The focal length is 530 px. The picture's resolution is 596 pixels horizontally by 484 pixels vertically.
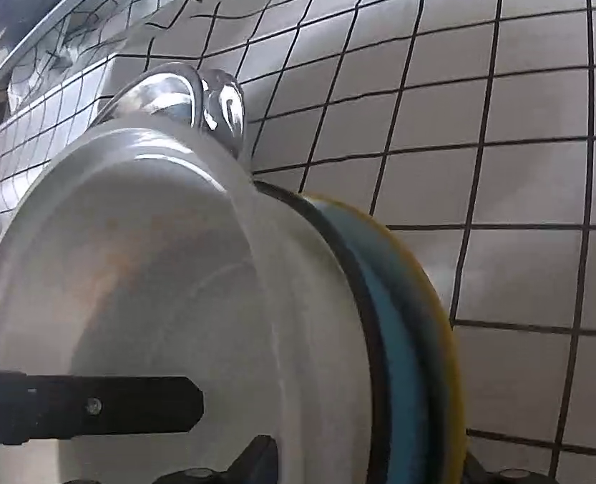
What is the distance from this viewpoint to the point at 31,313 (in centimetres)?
14.9

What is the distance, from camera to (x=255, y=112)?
33.3 cm

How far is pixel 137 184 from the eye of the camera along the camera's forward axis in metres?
0.131

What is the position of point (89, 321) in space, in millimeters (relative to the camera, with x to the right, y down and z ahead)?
(-65, 23, 155)

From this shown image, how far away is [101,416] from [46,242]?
52mm

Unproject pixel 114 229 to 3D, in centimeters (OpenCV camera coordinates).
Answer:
(-5.1, -0.4, 14.3)

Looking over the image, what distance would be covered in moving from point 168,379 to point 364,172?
0.145 meters

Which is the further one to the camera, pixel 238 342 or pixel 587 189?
pixel 587 189

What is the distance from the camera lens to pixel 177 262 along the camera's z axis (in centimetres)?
14.9

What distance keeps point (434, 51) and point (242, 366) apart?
195 mm

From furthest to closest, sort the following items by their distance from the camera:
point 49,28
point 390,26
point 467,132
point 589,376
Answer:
point 49,28 > point 390,26 > point 467,132 > point 589,376

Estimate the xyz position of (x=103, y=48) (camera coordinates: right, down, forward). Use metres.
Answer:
(-0.186, -0.187, 0.461)

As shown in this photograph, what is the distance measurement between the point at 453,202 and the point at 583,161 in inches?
2.21

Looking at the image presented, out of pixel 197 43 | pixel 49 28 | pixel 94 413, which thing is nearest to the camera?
pixel 94 413

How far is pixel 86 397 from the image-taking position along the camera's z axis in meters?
0.127

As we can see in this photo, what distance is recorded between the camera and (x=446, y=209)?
21.3 centimetres

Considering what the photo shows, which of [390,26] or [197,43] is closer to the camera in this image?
[390,26]

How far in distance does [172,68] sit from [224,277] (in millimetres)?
196

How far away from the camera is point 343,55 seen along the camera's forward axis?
0.991ft

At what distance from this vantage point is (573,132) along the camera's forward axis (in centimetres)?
19.0

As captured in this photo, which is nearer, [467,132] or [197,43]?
[467,132]

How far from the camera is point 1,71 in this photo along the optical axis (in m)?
0.632

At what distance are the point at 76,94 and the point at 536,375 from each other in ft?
1.505
